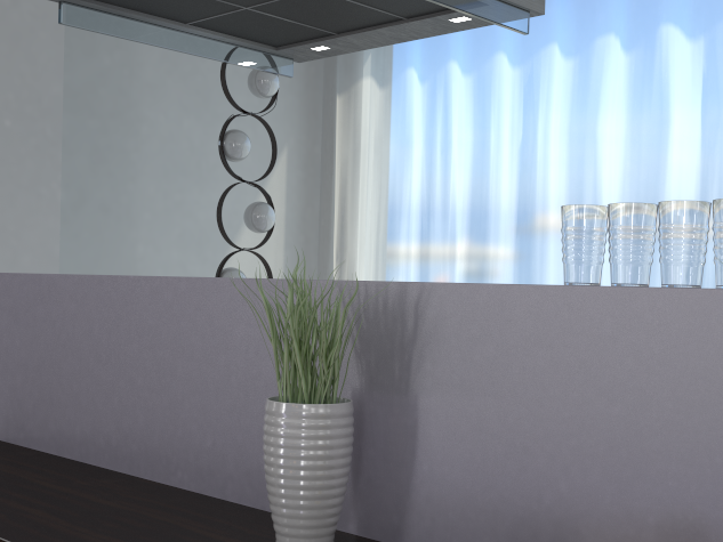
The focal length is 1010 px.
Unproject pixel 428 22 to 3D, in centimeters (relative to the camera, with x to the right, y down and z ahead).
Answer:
(19, -69, 283)

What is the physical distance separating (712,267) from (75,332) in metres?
2.97

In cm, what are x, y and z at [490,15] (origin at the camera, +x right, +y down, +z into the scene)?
(32, -64, 256)

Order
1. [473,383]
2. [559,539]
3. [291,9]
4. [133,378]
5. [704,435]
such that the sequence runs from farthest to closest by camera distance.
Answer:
[291,9] → [133,378] → [473,383] → [559,539] → [704,435]

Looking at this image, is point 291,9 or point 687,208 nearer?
point 687,208

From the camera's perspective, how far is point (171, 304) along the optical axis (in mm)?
2177

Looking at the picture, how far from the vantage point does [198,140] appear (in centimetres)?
570

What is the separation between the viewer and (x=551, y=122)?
5.09 m

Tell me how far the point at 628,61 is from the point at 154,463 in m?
3.32

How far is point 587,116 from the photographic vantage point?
16.1 ft

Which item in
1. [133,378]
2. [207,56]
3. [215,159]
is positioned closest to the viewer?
[133,378]

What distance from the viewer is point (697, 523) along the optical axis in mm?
1308

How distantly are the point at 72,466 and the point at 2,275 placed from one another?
64 cm

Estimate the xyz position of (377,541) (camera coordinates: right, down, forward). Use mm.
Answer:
(27, 463, 1713)

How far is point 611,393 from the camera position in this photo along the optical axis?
141cm

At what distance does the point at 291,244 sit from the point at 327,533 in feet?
15.1

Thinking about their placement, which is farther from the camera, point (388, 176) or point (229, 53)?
point (388, 176)

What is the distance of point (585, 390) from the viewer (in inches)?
56.7

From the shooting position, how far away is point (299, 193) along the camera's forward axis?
6.23 metres

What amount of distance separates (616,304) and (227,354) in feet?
2.92

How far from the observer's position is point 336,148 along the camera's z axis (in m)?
6.11

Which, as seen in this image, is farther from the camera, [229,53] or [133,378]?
[229,53]

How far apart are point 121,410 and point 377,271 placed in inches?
141
